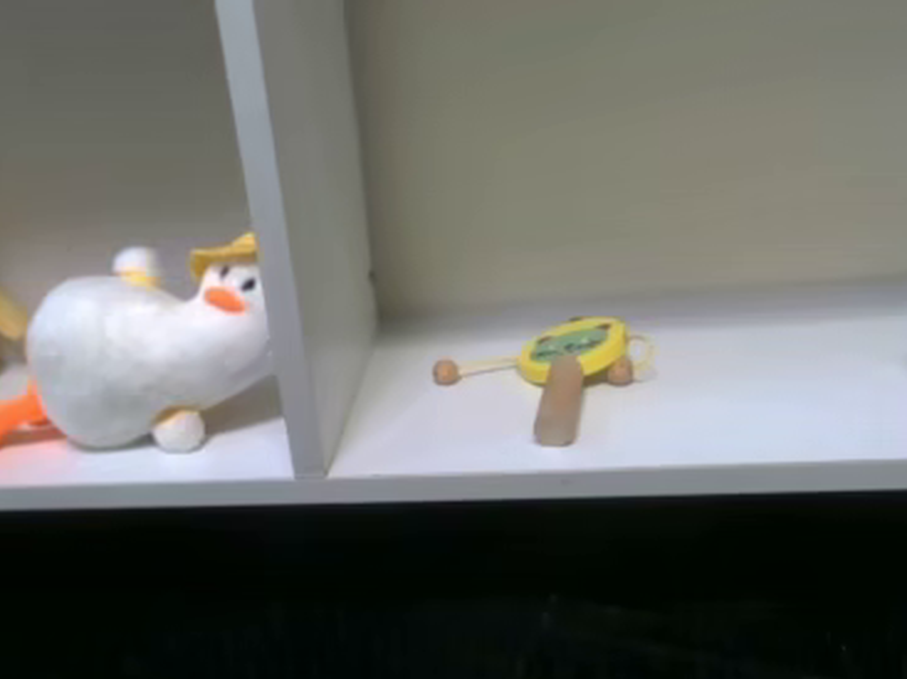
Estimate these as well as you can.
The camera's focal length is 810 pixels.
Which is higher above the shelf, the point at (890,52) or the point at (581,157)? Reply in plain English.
It's the point at (890,52).
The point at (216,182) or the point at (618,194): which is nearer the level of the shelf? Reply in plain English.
The point at (618,194) is lower.
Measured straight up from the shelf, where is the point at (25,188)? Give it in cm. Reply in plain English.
It's 9.6 centimeters up.
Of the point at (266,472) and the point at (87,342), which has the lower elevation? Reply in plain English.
It's the point at (266,472).
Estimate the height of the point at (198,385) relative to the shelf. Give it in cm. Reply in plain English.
It's 2.8 centimeters up.
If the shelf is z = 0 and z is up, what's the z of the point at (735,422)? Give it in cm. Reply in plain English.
It's 0.0 centimeters up.
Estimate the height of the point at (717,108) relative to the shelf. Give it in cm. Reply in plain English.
Its height is 9.3 centimeters.
